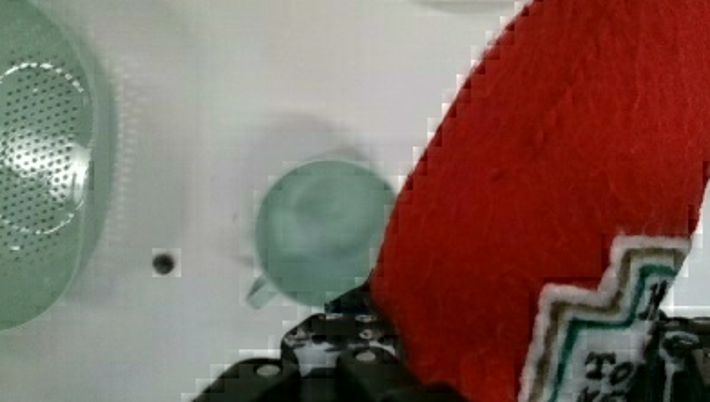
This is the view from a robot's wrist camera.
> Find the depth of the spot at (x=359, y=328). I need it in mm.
I'd estimate 120 millimetres.
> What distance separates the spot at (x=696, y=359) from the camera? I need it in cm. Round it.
The camera is 11 centimetres from the spot at (x=696, y=359).
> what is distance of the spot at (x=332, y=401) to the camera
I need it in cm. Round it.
10 centimetres or so.
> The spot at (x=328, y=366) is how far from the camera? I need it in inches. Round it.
That's 4 inches.
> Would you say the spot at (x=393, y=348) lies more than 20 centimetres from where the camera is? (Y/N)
N
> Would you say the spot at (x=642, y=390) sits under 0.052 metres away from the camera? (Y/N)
N
